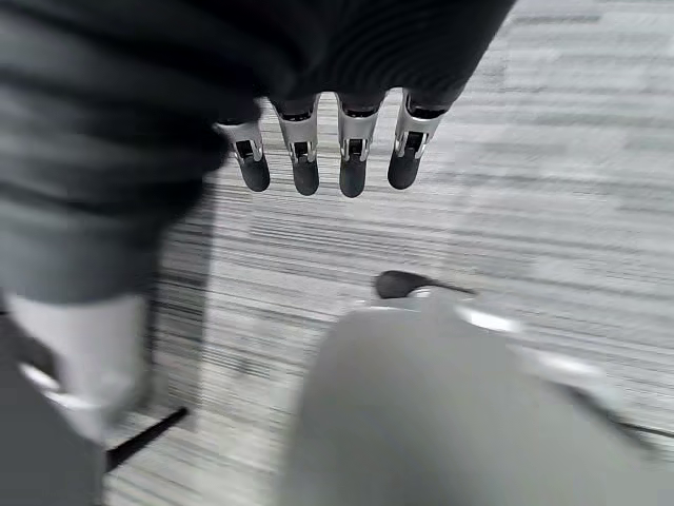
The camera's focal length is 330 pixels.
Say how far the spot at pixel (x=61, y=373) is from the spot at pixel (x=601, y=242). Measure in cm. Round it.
~68 cm.

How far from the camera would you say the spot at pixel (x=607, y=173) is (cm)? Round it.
~52 cm.

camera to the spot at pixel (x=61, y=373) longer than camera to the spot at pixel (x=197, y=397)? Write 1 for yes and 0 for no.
0

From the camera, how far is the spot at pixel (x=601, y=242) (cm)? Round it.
~53 cm.

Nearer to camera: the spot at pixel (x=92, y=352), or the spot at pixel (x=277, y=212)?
The spot at pixel (x=92, y=352).

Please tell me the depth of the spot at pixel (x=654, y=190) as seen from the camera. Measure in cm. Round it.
~51 cm.

